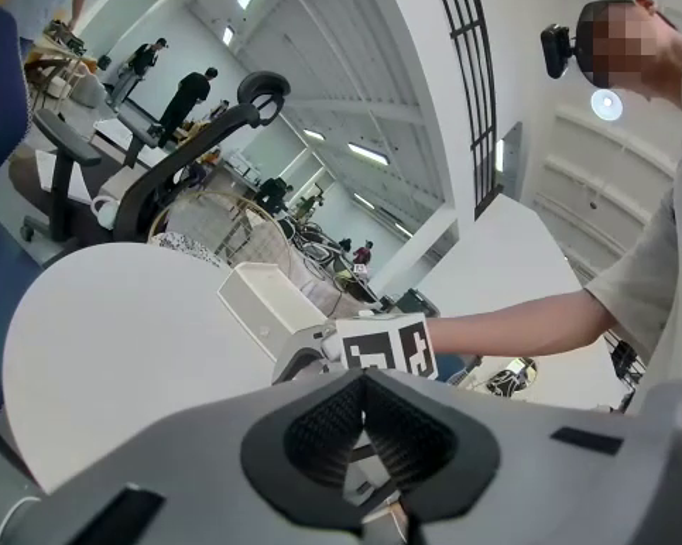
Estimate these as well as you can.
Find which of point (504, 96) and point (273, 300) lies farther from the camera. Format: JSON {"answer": "point (504, 96)"}
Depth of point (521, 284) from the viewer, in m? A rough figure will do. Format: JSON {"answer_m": 2.8}
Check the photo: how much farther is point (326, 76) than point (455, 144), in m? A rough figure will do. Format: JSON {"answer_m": 0.7}
